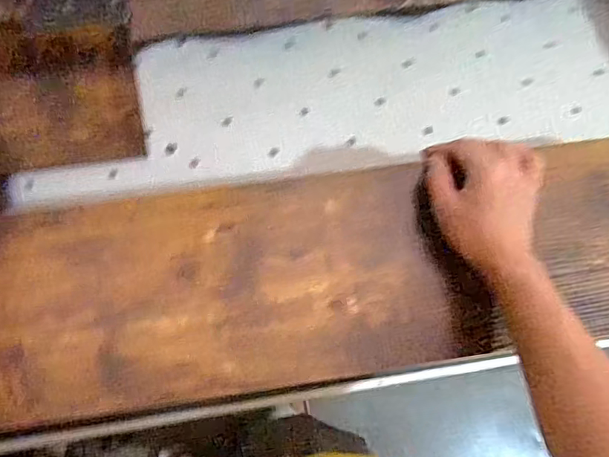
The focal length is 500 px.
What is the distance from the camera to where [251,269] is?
511 mm

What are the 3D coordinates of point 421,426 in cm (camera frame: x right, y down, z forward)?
(31.5, 55.2, 143.0)

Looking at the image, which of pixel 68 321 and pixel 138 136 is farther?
pixel 138 136

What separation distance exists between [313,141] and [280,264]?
0.675ft

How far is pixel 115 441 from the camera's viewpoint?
1232mm

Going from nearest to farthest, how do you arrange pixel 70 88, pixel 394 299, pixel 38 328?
pixel 38 328 < pixel 394 299 < pixel 70 88

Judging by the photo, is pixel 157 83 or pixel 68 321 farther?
pixel 157 83

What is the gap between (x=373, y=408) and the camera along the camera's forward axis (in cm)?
145.0

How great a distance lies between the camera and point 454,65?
746 mm

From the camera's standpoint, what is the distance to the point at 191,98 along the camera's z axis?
0.643 meters

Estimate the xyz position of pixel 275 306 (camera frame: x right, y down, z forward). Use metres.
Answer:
(-0.031, 0.079, 0.503)

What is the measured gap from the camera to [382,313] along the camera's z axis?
52.2 centimetres

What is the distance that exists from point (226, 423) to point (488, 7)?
3.480ft

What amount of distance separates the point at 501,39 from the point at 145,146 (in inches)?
19.33

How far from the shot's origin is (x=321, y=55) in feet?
2.314

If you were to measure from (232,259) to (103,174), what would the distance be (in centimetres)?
20.1

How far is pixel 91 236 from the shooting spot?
0.476m

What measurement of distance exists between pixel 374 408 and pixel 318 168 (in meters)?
1.005

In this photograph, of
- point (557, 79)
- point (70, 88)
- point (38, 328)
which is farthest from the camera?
point (557, 79)

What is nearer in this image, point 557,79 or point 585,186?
point 585,186

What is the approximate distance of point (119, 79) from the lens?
61.7 cm

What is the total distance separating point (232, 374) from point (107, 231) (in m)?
0.190

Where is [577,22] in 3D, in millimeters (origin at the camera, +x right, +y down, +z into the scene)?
(346, -263, 802)
